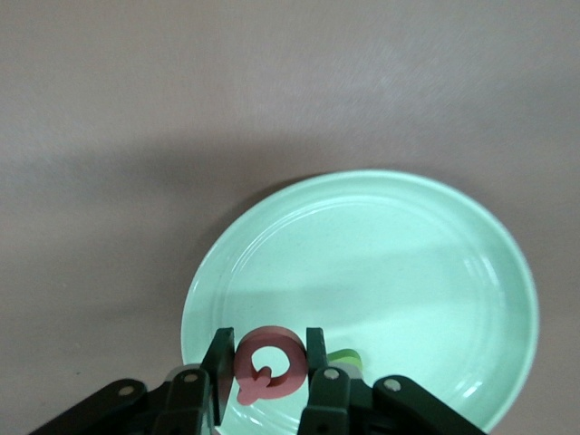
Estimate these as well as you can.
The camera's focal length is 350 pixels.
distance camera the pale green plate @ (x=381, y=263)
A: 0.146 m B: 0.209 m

B

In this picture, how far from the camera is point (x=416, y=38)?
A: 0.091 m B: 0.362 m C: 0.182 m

C

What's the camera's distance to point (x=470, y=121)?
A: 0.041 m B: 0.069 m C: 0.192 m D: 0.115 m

C

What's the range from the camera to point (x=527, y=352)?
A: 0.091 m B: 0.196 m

B

